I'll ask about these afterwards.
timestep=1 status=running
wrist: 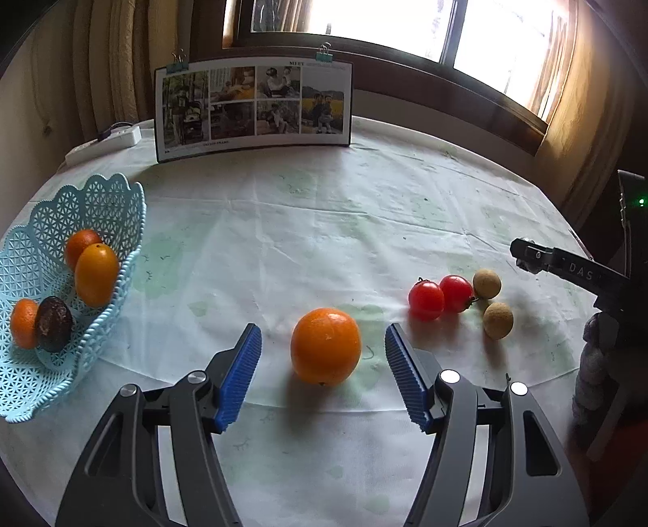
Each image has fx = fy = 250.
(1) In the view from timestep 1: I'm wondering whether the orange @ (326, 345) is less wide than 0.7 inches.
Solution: No
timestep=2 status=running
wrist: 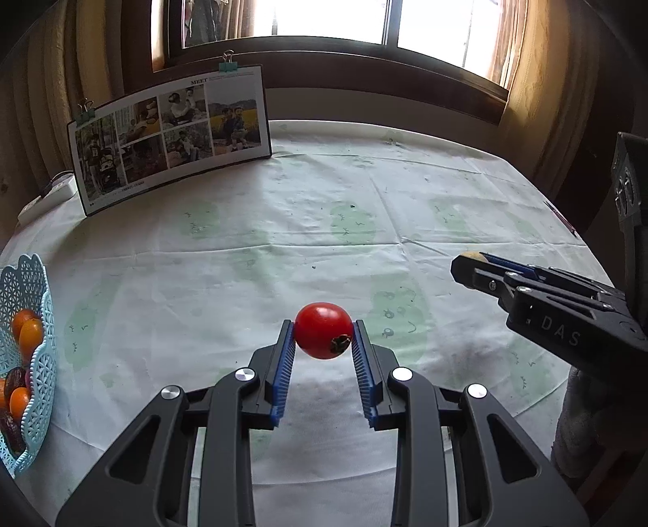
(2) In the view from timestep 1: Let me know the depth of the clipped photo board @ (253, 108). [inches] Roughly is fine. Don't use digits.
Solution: Eleven inches
